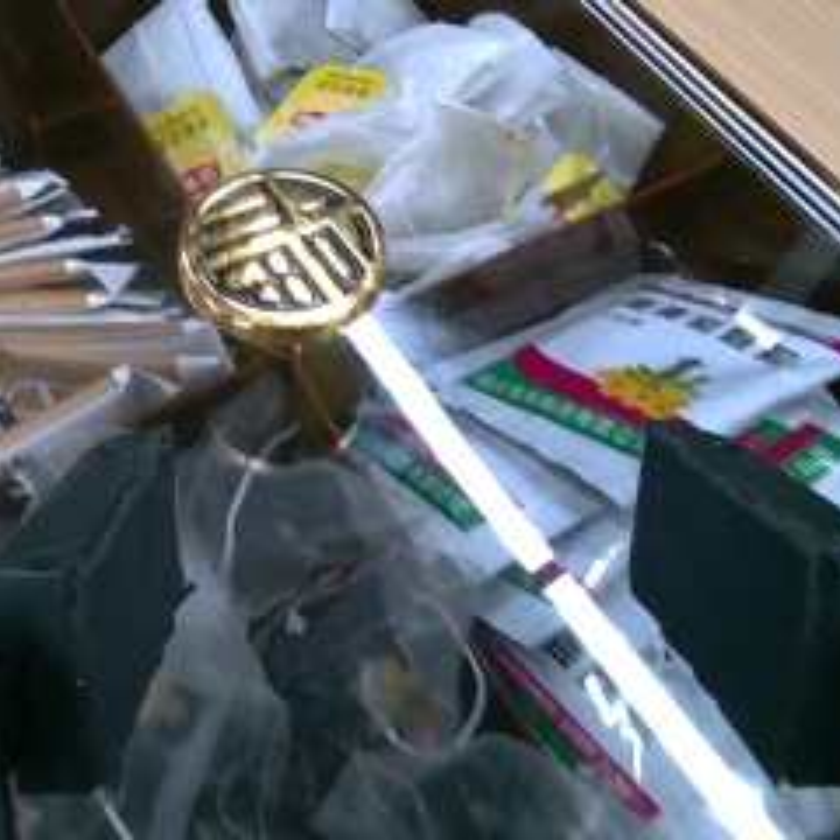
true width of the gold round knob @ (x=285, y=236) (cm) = 3.2
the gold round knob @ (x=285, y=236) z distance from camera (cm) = 12.2
